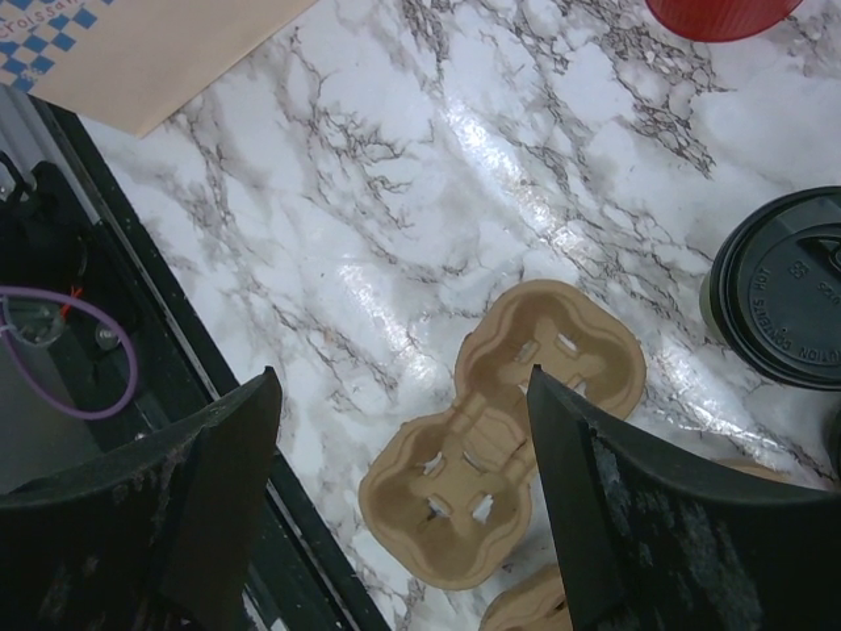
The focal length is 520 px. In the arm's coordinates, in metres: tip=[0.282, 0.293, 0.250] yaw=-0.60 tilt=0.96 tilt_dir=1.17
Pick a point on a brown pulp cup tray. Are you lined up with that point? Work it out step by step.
Brown pulp cup tray: at (444, 500)
Spot straight below the gripper: (504, 363)
Error right in the image: about -0.049 m
Error up in the image: about -0.102 m
Image right, in the arm's axes = (cos(yaw), sin(yaw)) = (cos(-0.60), sin(-0.60)) = (0.825, -0.565)
Image up, in the arm's axes = (-sin(yaw), cos(yaw)) = (0.565, 0.825)
Move = error right * image right + error up * image up = -0.049 * (0.825, -0.565) + (-0.102) * (0.565, 0.825) = (-0.098, -0.056) m
Goal = tip + move = (0.282, 0.293) + (-0.098, -0.056) = (0.184, 0.237) m
Length of the move = sqrt((-0.098)^2 + (-0.056)^2) = 0.113 m
Lined up (within 0.02 m)? 0.113 >= 0.02, so no
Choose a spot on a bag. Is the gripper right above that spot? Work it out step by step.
Bag: at (121, 62)
Spot straight below the gripper: (504, 363)
Error right in the image: about -0.278 m
Error up in the image: about 0.233 m
Image right, in the arm's axes = (cos(yaw), sin(yaw)) = (cos(-0.60), sin(-0.60)) = (0.825, -0.565)
Image up, in the arm's axes = (-sin(yaw), cos(yaw)) = (0.565, 0.825)
Move = error right * image right + error up * image up = -0.278 * (0.825, -0.565) + 0.233 * (0.565, 0.825) = (-0.098, 0.349) m
Goal = tip + move = (0.282, 0.293) + (-0.098, 0.349) = (0.184, 0.642) m
Length of the move = sqrt((-0.098)^2 + 0.349^2) = 0.362 m
Lined up (within 0.02 m)? 0.362 >= 0.02, so no
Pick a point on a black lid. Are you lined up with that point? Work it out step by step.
Black lid: at (775, 276)
Spot straight below the gripper: (504, 363)
Error right in the image: about 0.133 m
Error up in the image: about 0.039 m
Image right, in the arm's axes = (cos(yaw), sin(yaw)) = (cos(-0.60), sin(-0.60)) = (0.825, -0.565)
Image up, in the arm's axes = (-sin(yaw), cos(yaw)) = (0.565, 0.825)
Move = error right * image right + error up * image up = 0.133 * (0.825, -0.565) + 0.039 * (0.565, 0.825) = (0.132, -0.043) m
Goal = tip + move = (0.282, 0.293) + (0.132, -0.043) = (0.414, 0.250) m
Length of the move = sqrt(0.132^2 + (-0.043)^2) = 0.139 m
Lined up (within 0.02 m)? 0.139 >= 0.02, so no
